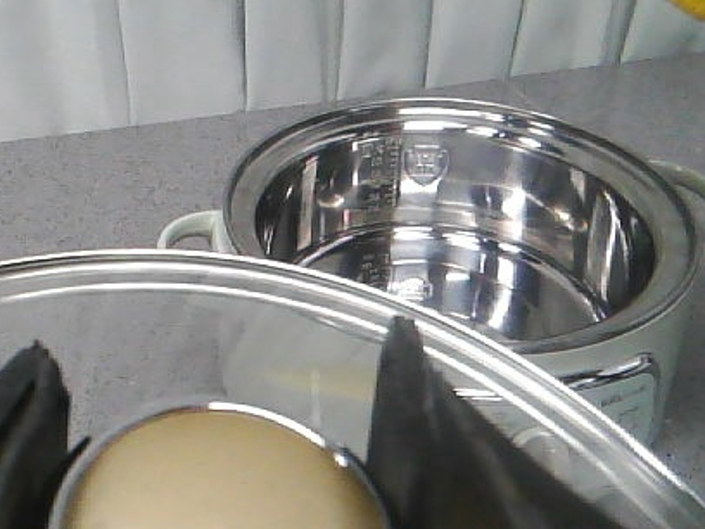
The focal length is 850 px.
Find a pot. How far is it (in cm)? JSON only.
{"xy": [500, 218], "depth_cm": 53.0}
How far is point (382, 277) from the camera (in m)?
0.553
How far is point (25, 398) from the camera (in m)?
0.102
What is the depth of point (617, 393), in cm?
36.5
